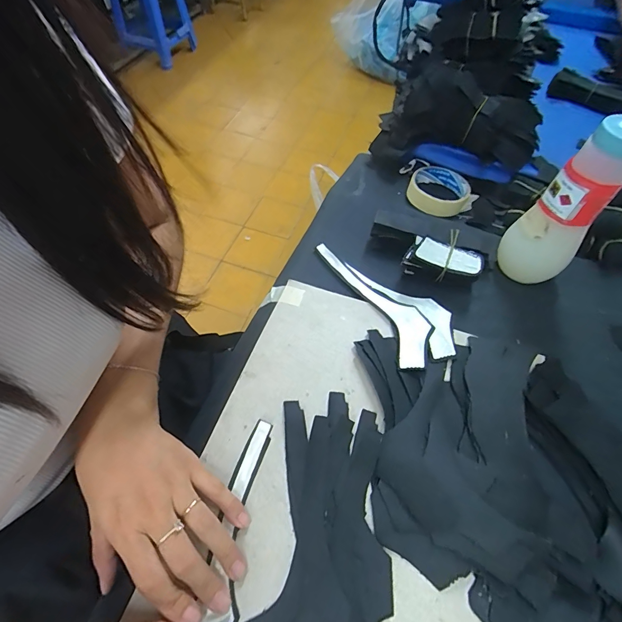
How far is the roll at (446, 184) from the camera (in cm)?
53.3
